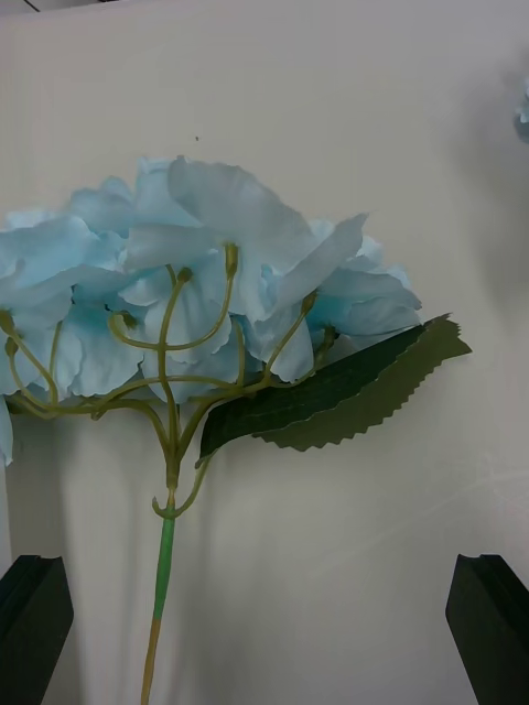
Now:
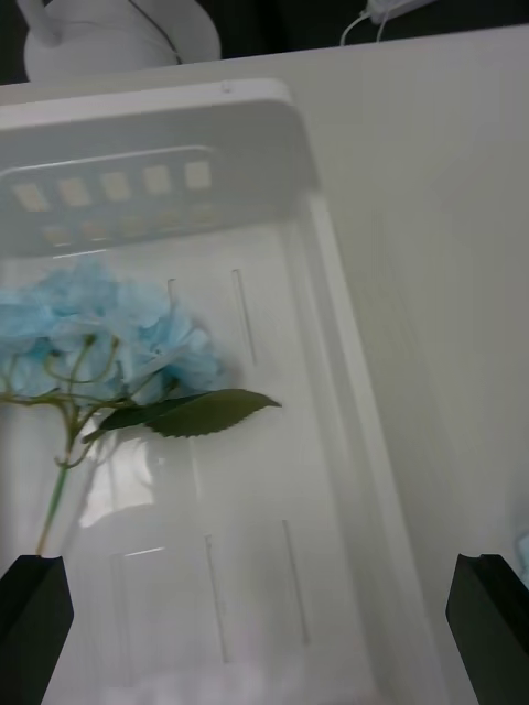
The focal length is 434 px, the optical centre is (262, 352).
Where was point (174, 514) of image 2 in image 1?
out of view
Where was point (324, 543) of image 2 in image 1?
out of view
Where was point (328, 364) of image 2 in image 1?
out of view
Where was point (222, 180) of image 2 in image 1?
out of view
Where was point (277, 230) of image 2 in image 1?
out of view
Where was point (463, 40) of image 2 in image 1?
out of view
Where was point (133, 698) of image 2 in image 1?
out of view
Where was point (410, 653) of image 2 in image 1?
out of view
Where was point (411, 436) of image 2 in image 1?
out of view
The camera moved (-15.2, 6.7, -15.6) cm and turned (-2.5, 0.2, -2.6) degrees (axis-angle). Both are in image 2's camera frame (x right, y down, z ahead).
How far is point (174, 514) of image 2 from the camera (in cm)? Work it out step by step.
Match in image 1: out of view, so can't triangulate
Depth by eye: about 28.4 cm
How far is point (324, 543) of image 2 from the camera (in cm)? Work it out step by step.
Match in image 1: out of view, so can't triangulate
Depth by eye: about 28.2 cm
